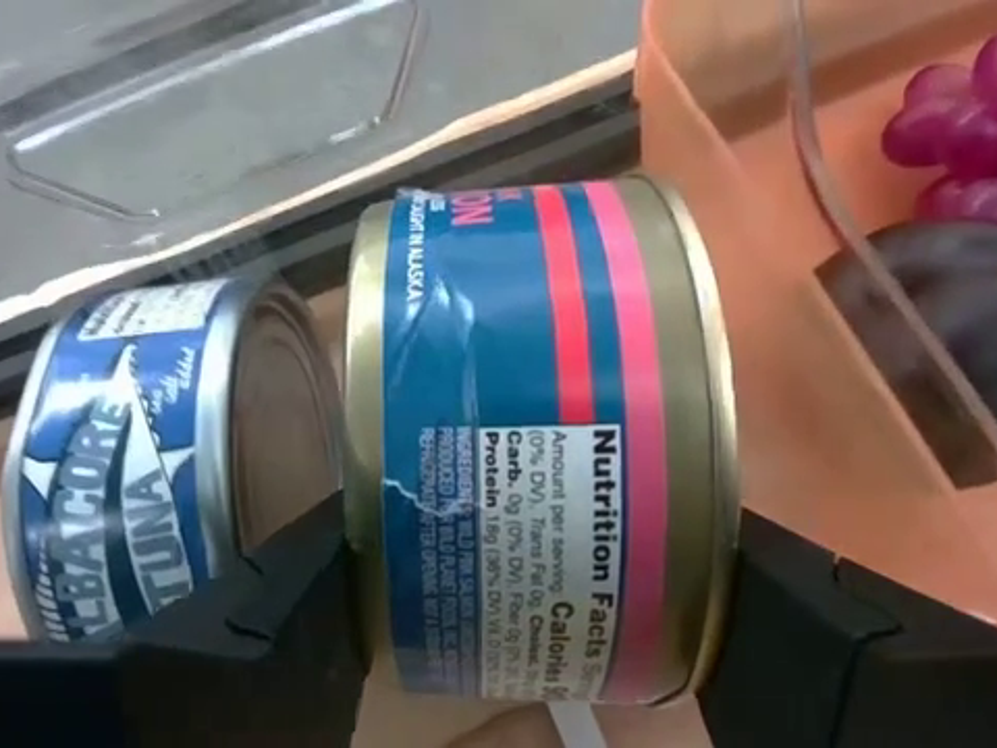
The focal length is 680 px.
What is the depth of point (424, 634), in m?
0.082
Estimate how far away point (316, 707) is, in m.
0.069
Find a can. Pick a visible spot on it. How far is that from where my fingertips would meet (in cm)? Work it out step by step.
Where the fingertips would meet: at (523, 497), depth ≈ 11.0 cm
Can: at (545, 505), depth ≈ 7.5 cm
Forward = object depth − fingertip depth = 7.5 − 11.0 = -3.5 cm
Right of the fingertips ≈ -0.1 cm
Down from the fingertips ≈ -0.5 cm
Straight-line distance = √(forward² + right² + down²) = √((-3.5)² + (-0.1)² + (-0.5)²) = 3.5 cm
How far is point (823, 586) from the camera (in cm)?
6.8
